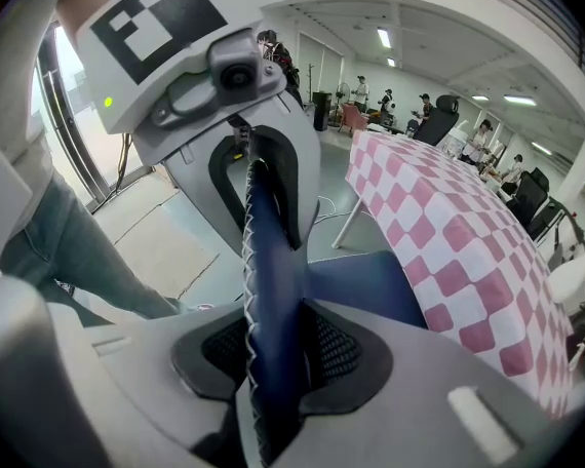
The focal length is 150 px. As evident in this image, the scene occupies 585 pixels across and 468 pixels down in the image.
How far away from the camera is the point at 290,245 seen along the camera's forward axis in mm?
116

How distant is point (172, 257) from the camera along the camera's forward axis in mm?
933

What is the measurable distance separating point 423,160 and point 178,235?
1.529 metres

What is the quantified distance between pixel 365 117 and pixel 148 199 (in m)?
5.167

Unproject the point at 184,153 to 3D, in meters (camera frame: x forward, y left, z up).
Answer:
(0.075, 0.066, 0.049)

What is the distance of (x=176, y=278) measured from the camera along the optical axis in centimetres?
83.6

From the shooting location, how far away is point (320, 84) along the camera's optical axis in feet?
11.588

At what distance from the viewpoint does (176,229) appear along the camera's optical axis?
109.6cm

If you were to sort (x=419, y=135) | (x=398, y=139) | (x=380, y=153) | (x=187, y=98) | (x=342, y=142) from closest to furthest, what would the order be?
(x=187, y=98) < (x=380, y=153) < (x=398, y=139) < (x=419, y=135) < (x=342, y=142)

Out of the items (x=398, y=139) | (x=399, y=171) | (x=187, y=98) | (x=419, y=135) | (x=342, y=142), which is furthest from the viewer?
(x=342, y=142)

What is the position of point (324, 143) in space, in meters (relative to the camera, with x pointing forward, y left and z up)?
(2.855, -0.677, 1.854)

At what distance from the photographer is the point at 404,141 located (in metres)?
0.538

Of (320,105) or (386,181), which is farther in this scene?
(320,105)

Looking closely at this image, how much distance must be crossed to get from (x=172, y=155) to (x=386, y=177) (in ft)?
1.835

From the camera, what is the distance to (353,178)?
66.0 centimetres

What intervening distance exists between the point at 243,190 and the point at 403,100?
6.372 metres

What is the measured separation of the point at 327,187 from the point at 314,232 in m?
0.710

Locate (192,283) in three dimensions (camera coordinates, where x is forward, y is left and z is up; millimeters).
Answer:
(836, 615, -315)

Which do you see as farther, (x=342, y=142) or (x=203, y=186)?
(x=342, y=142)

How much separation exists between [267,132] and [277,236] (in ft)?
0.236

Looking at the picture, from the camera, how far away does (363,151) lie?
54.8cm

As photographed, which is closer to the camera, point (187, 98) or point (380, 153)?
point (187, 98)

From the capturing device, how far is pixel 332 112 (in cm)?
397.6
